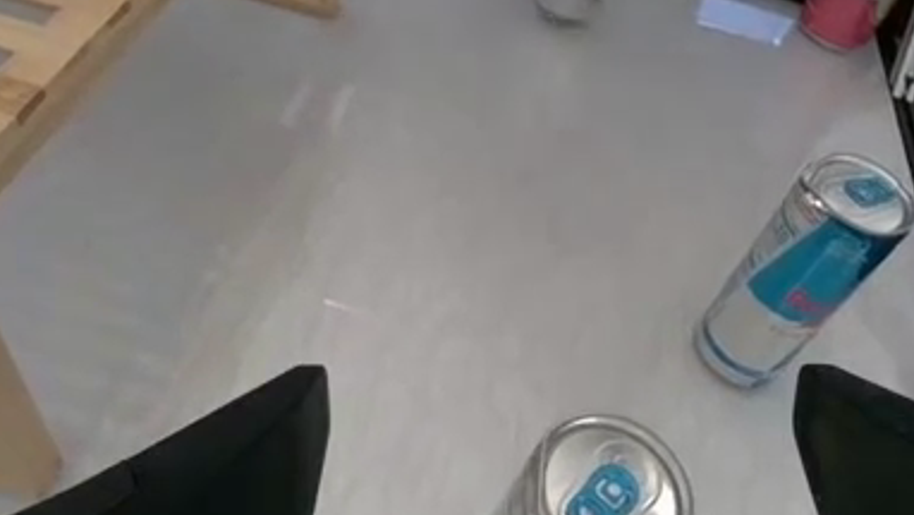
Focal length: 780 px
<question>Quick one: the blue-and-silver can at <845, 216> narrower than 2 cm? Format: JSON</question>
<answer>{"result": false}</answer>
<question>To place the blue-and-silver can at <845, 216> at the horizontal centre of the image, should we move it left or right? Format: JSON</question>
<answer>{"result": "left"}</answer>
